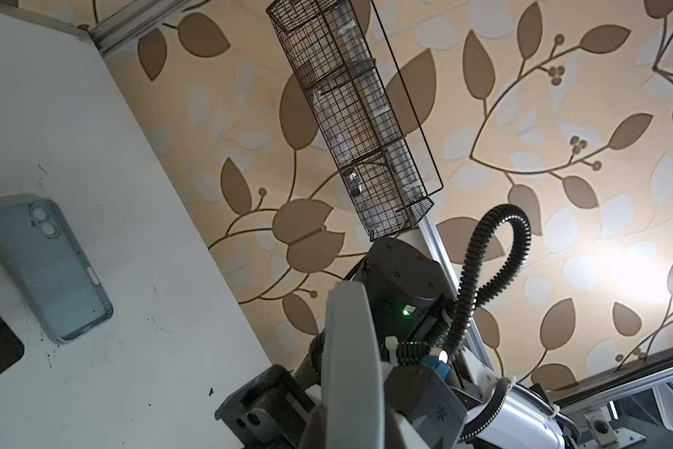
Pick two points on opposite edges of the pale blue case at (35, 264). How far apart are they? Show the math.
Real size ~ 7.5 cm
Edge pixels: (14, 278), (76, 240)
Size in the image = sqrt((76 - 14)**2 + (278 - 240)**2) = 73 px
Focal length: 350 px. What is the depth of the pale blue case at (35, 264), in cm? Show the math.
Depth = focal length * real size / size in the image = 350 * 7.5 / 73 = 36.0 cm
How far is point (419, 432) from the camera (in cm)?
13.9
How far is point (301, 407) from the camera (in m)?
0.203
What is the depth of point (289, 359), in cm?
79.7
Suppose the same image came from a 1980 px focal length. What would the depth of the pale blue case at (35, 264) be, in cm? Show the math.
Depth = focal length * real size / size in the image = 1980 * 7.5 / 73 = 203.4 cm
